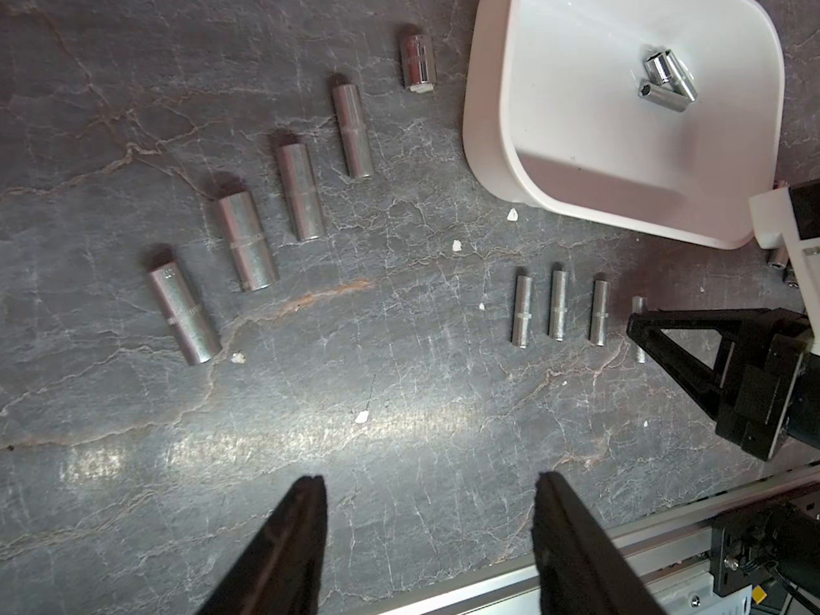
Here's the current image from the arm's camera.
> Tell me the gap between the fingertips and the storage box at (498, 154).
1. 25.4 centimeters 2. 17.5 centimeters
2. 17.5 centimeters
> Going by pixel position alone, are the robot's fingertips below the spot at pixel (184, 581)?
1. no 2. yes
1. no
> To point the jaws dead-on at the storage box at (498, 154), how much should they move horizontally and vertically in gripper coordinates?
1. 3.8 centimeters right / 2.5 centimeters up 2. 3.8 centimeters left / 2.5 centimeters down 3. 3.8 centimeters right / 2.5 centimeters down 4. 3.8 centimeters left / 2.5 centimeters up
1. 3.8 centimeters right / 2.5 centimeters up
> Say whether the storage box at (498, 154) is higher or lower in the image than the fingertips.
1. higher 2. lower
1. higher
